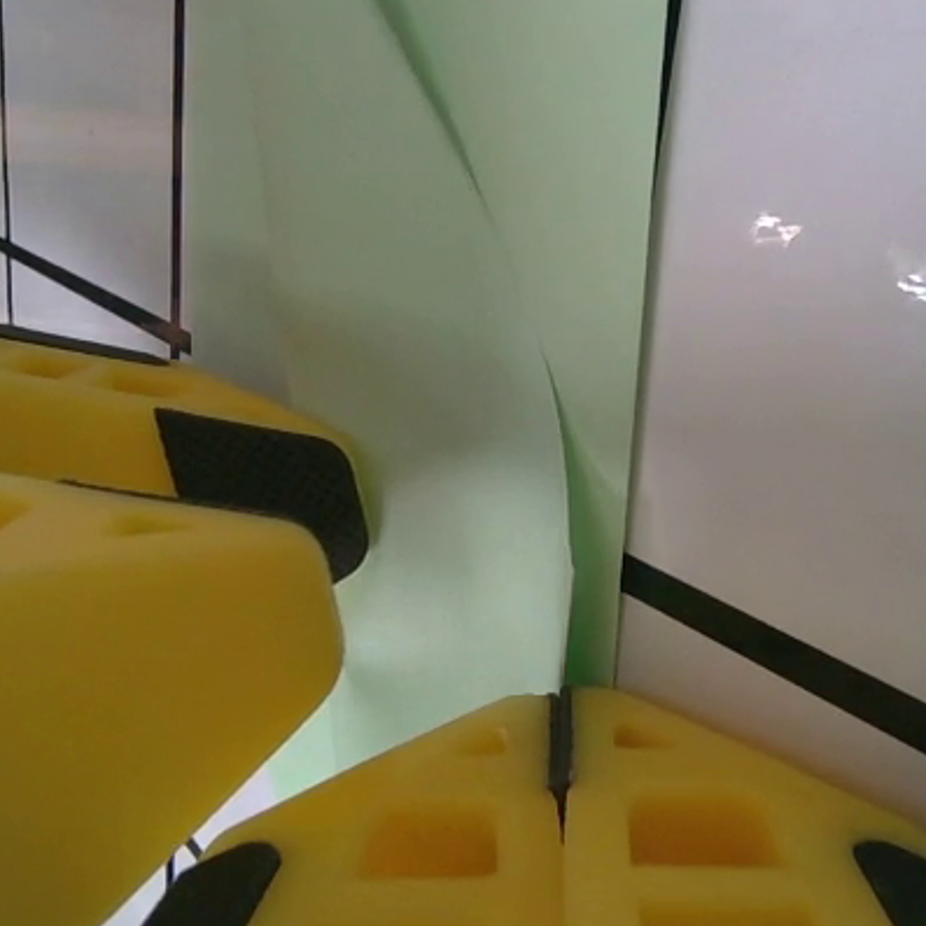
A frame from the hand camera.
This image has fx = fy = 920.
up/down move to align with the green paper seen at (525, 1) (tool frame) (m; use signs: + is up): 0.07
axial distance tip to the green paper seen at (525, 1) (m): 0.03
